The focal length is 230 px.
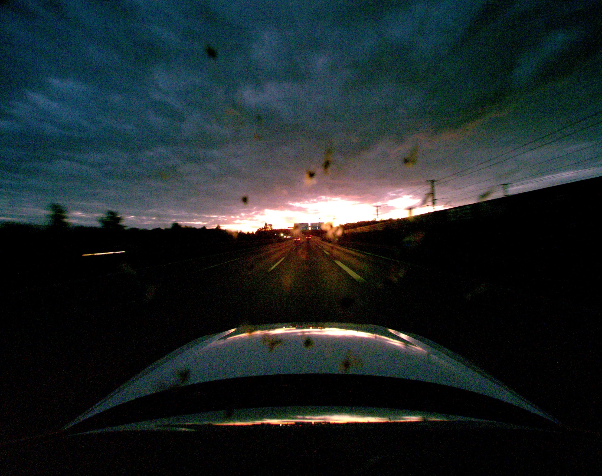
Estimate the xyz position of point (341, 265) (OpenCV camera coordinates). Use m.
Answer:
(1.94, 1.50, 12.04)

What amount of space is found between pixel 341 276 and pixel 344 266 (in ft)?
9.28

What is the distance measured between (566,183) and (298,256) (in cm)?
2268

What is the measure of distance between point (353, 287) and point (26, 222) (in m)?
48.7

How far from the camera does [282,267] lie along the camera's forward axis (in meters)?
11.3

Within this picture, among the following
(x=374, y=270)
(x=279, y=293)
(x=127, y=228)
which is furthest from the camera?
(x=127, y=228)

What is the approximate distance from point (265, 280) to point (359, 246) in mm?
21287

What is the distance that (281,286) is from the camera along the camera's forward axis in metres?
7.02

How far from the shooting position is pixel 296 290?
6.45m

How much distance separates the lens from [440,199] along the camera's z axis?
179 ft

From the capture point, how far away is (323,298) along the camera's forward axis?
18.3ft

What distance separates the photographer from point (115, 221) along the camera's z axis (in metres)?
44.8

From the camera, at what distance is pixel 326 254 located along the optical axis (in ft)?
62.7

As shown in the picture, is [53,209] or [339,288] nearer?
[339,288]

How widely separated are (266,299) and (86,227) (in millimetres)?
52805

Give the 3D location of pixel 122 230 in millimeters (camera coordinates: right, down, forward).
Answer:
(-36287, -1238, 44814)

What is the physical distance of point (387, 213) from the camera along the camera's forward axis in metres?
16.7

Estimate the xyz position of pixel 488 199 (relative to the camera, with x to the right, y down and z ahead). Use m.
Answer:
(21.36, -4.32, 26.24)

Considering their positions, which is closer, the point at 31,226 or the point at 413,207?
the point at 413,207

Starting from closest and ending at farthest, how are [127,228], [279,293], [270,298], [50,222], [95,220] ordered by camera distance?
[270,298]
[279,293]
[50,222]
[95,220]
[127,228]

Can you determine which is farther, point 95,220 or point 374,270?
point 95,220

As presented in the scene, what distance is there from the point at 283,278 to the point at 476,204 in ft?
99.8

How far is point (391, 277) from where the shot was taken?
812 centimetres
